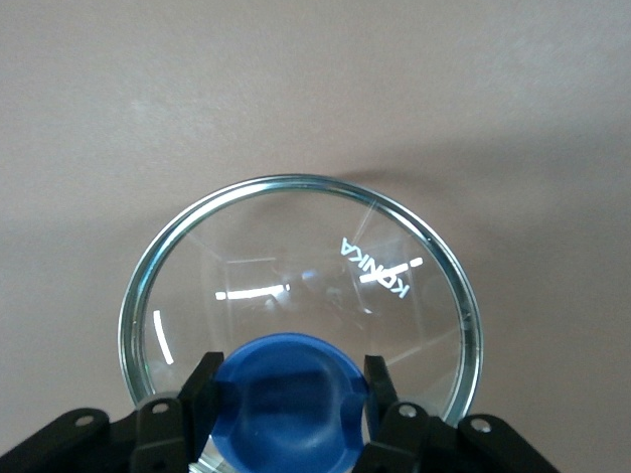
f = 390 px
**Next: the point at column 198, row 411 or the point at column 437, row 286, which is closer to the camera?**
The point at column 198, row 411 is closer to the camera.

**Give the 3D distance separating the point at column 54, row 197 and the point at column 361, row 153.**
I'd say 20.6 cm.

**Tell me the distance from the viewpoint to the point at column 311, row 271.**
25.1 cm.

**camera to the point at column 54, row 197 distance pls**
Around 26.1 cm.

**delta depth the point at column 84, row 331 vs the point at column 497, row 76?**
Close to 5.0 cm.

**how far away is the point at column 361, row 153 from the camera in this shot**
Depth: 24.7 cm.

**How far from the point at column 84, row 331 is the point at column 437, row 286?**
Somewhere around 25.2 cm.

